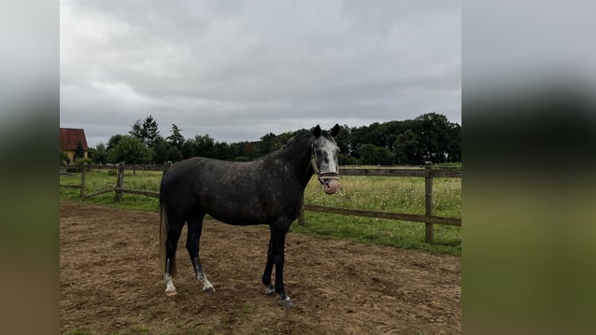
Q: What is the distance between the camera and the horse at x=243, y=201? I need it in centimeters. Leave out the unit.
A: 477.0
